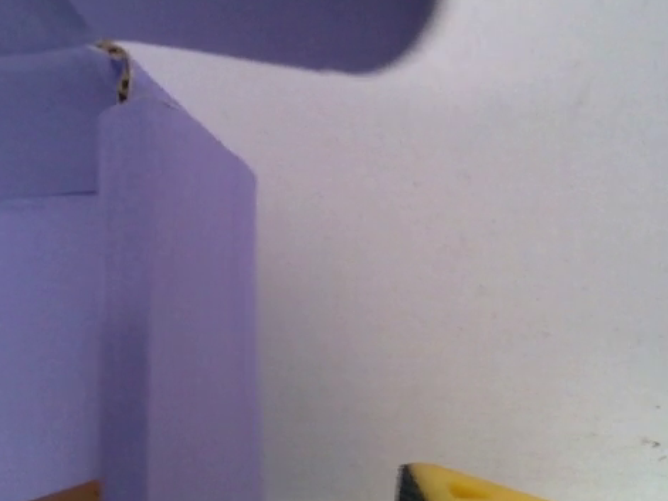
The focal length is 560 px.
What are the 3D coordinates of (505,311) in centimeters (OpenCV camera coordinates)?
(3.7, 1.3, 12.1)

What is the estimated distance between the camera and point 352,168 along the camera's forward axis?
12.1 centimetres

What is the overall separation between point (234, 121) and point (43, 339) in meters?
0.062

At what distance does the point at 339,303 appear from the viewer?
119 millimetres

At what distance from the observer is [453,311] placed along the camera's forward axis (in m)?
0.120

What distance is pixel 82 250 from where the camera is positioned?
11.4 centimetres

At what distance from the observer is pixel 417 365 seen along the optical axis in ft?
0.392

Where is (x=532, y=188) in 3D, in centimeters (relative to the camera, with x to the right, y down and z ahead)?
(4.2, -1.3, 12.3)

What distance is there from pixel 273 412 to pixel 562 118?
0.088m

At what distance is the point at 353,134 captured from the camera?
121 millimetres

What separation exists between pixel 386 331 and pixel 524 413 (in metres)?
0.035

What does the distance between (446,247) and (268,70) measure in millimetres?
54

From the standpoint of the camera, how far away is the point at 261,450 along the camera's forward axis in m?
0.116

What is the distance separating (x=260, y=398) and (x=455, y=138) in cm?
7.0

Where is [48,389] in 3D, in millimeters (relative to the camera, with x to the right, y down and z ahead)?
(-61, 30, 112)

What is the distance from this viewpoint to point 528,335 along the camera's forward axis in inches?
4.77

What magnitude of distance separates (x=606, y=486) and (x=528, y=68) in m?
0.091

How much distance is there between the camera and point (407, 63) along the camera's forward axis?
0.123 metres
